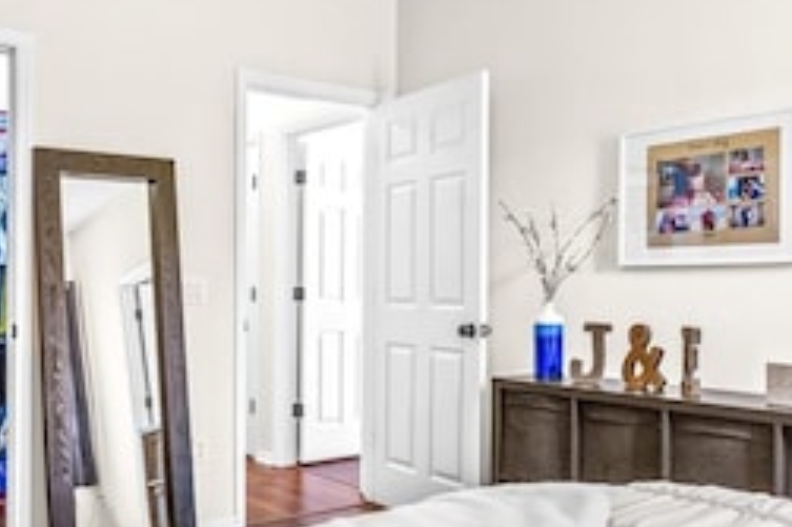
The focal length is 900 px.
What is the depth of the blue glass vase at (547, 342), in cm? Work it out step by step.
Edge pixels: (548, 302), (549, 382)
True size: about 31.8 cm
Size in pixels = sqrt((549 - 548)^2 + (382 - 302)^2) = 80 px
Depth = focal length * true size / size in pixels = 900 * 31.8 / 80 = 357.8 cm
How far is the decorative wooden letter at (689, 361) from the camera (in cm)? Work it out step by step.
Edge pixels: (691, 325), (690, 396)
True size: about 24.9 cm
Size in pixels = sqrt((691 - 690)^2 + (396 - 325)^2) = 71 px
Depth = focal length * true size / size in pixels = 900 * 24.9 / 71 = 315.6 cm
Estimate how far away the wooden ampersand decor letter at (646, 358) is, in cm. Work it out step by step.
Edge pixels: (643, 323), (643, 393)
True size: about 25.8 cm
Size in pixels = 393 - 323 = 70 px
Depth = focal length * true size / size in pixels = 900 * 25.8 / 70 = 331.7 cm
